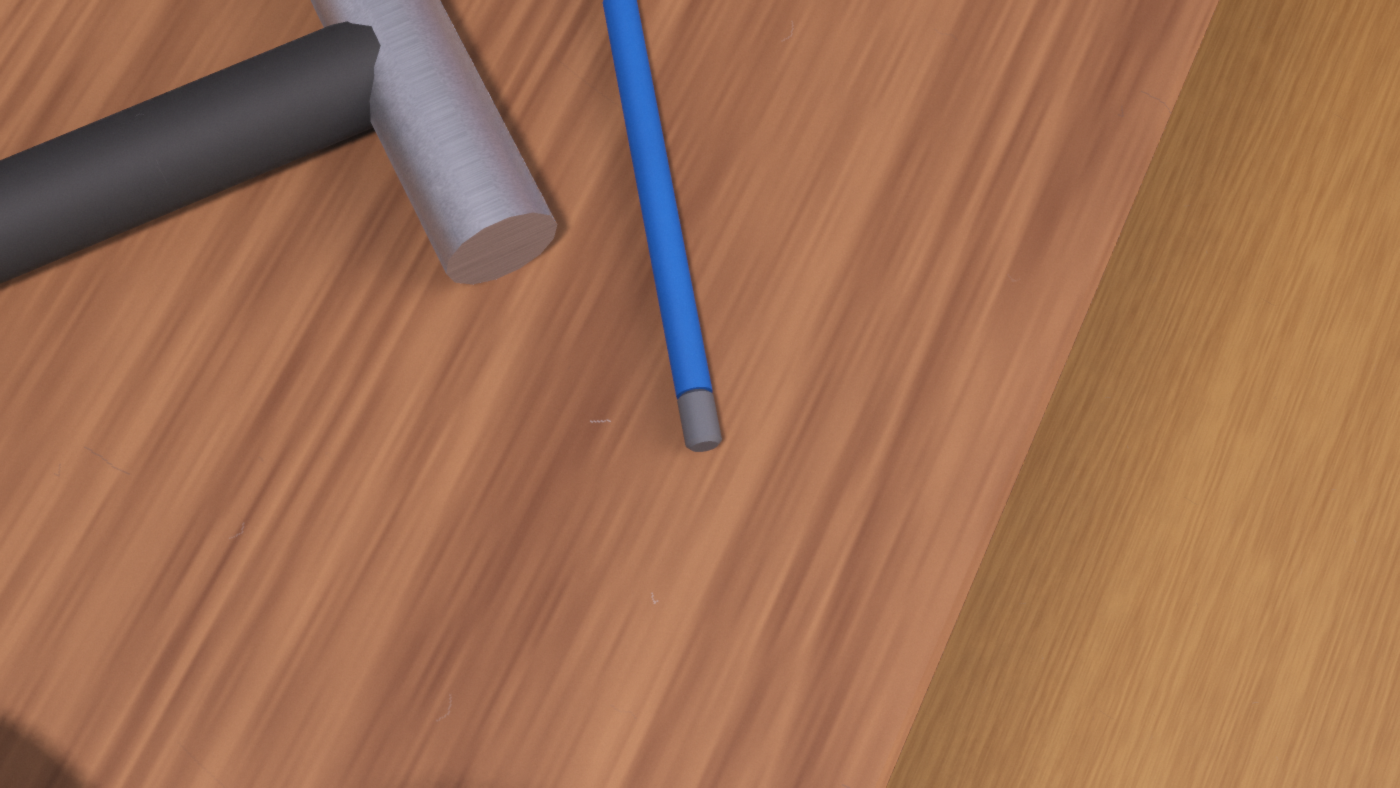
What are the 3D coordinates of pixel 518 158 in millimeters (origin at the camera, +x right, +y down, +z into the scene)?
(-40, -52, 488)

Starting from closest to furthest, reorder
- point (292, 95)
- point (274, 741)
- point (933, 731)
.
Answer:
point (274, 741)
point (292, 95)
point (933, 731)

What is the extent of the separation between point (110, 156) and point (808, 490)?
169 mm

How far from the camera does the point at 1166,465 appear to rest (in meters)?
1.45

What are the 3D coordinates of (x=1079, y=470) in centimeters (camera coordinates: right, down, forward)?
(24.9, 5.0, 144.7)

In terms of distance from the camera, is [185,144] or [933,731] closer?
[185,144]

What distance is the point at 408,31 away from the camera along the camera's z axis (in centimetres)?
49.3

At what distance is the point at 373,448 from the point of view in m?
0.48

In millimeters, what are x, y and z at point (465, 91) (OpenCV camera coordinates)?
(-52, -67, 489)

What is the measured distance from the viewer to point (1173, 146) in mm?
1539

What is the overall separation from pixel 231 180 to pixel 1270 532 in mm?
1060

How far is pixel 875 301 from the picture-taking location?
497 mm

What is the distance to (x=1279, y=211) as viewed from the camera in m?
1.52

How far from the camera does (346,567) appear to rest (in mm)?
473

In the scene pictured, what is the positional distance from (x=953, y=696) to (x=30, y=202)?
0.99 metres

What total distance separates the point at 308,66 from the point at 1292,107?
1.18 meters

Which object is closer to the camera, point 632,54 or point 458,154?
point 458,154

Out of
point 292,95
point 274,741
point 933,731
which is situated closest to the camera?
point 274,741

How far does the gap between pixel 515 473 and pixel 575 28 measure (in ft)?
0.37

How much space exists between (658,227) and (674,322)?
0.02 m

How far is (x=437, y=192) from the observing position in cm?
48.0

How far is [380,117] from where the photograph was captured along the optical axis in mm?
492
